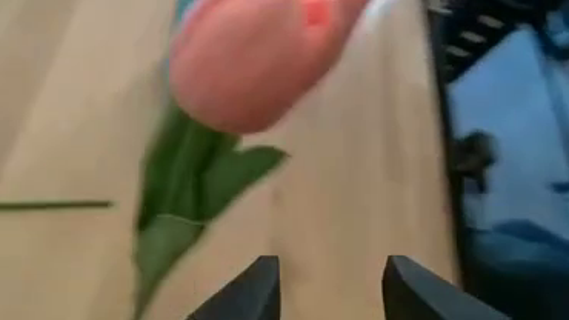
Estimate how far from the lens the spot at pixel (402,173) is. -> 61 centimeters
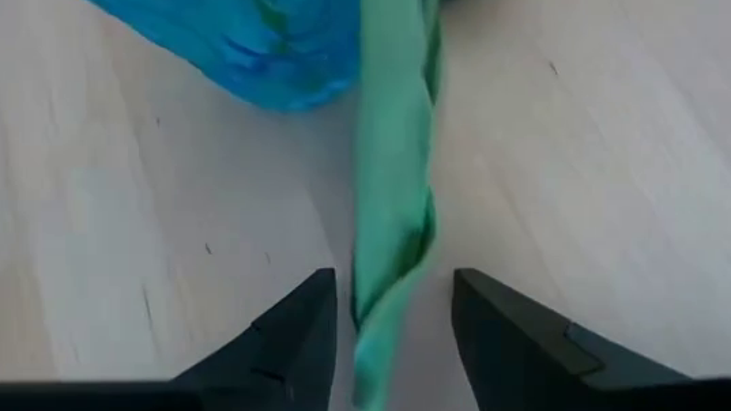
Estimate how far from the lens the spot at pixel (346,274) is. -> 11 centimeters
